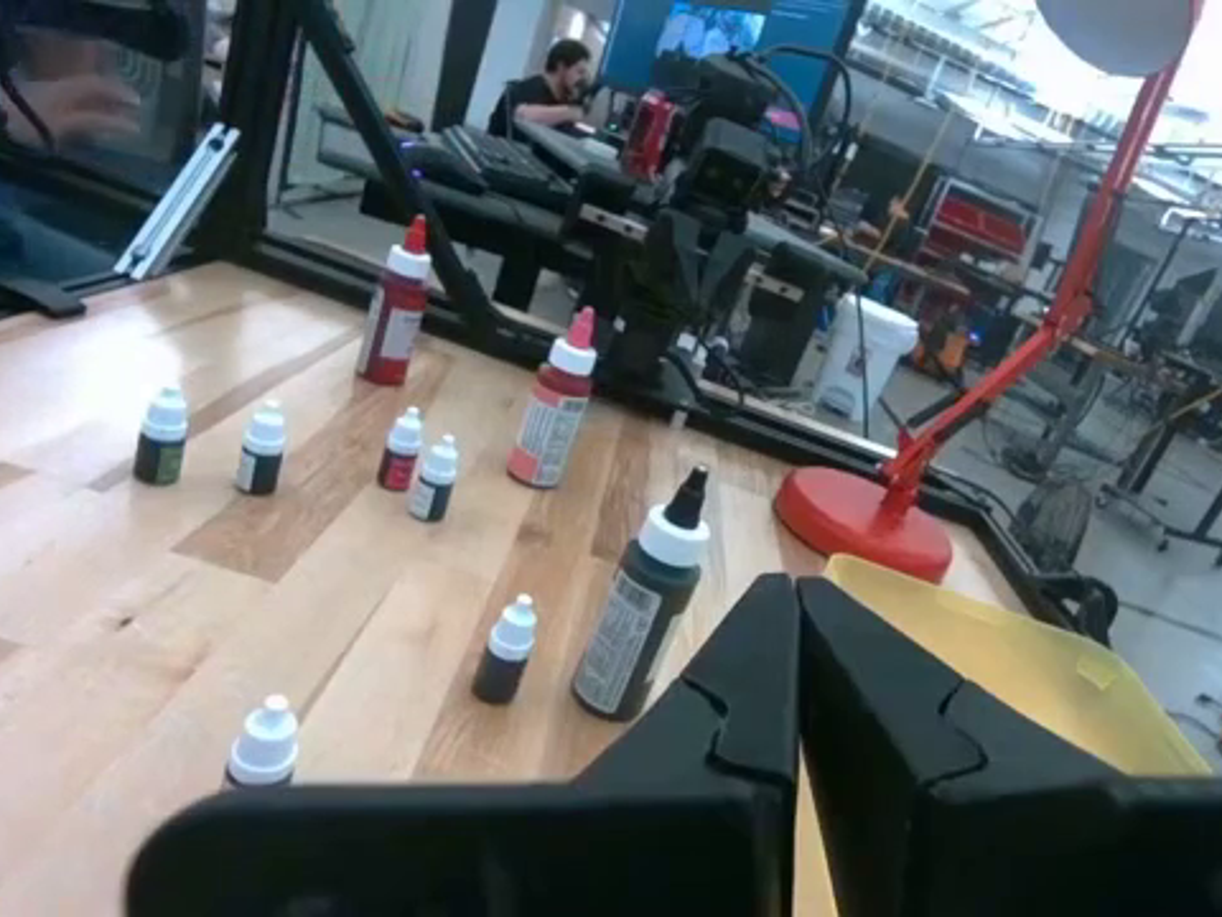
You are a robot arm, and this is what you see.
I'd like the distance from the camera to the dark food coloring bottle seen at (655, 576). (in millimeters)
around 337 millimeters
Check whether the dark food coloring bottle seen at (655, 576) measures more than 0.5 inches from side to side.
yes
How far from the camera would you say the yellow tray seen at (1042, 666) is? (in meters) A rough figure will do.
around 0.47 meters
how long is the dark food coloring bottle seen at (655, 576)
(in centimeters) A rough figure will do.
around 12 centimeters
